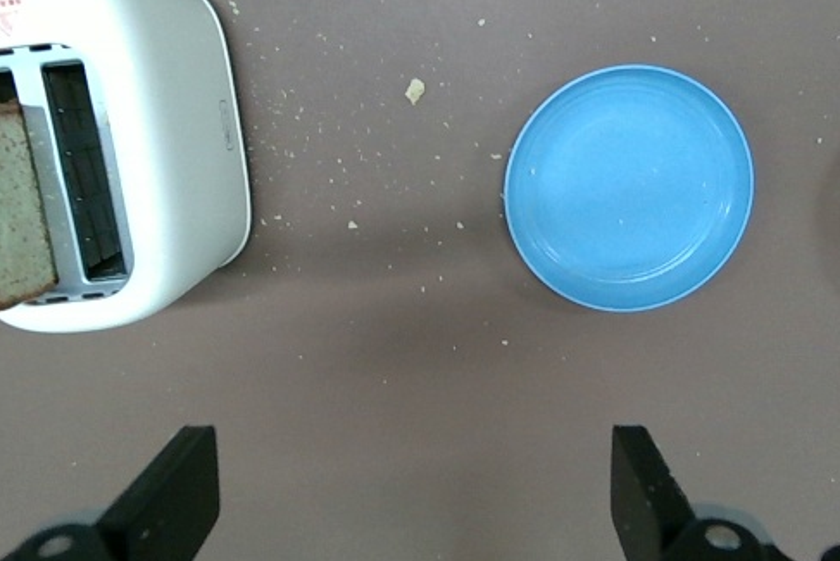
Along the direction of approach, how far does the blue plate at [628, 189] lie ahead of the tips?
approx. 38.9 centimeters

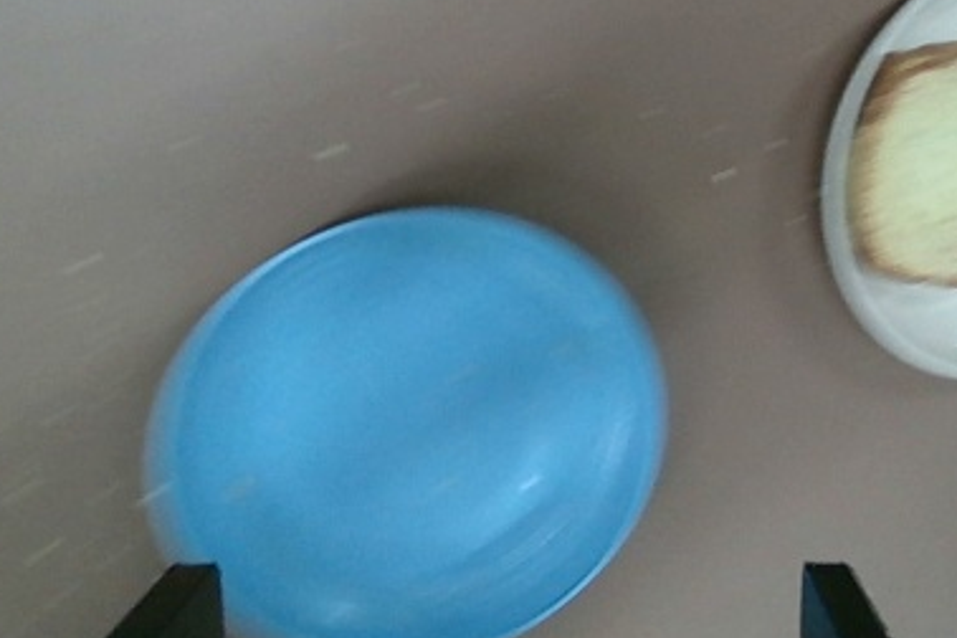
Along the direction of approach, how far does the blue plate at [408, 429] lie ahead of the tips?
approx. 24.4 centimeters

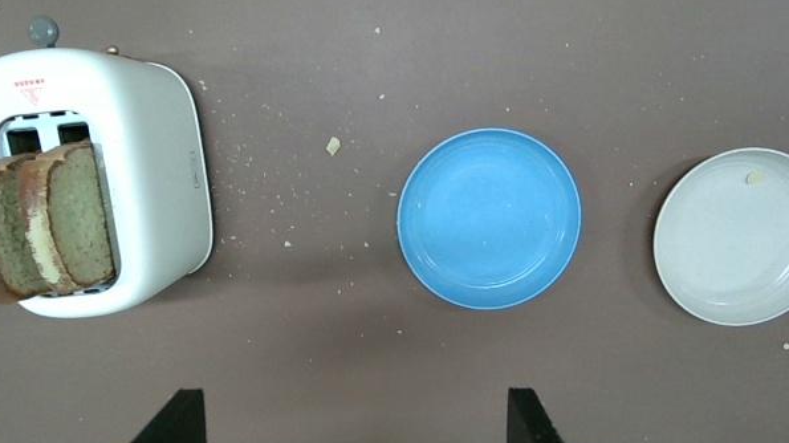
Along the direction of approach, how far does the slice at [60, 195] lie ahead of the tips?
approx. 20.5 centimeters

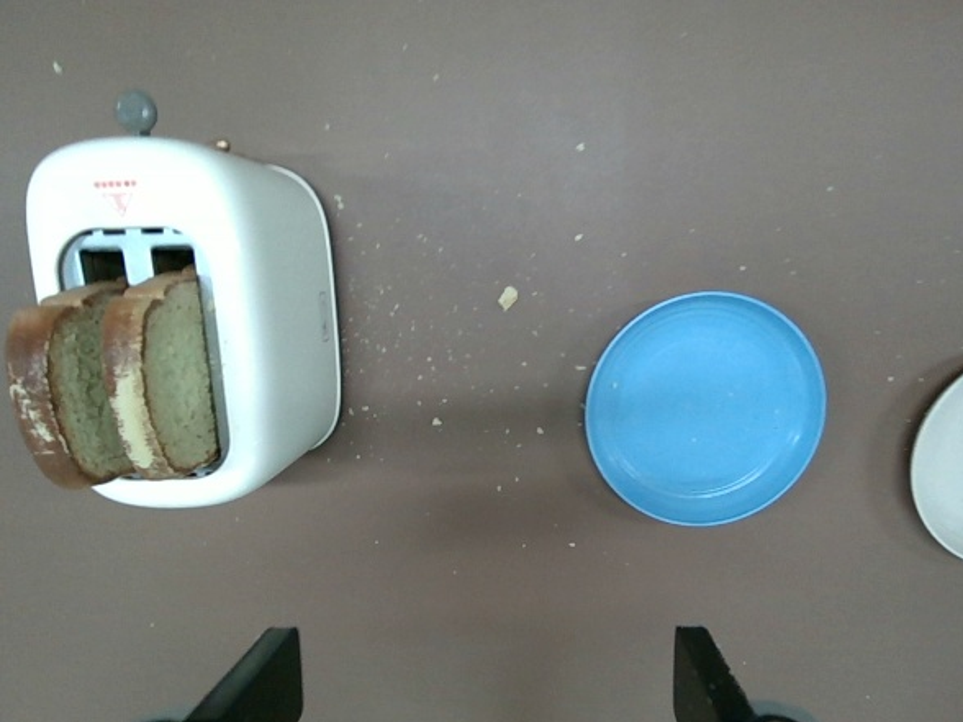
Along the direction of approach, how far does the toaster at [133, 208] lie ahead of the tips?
approx. 20.6 centimeters

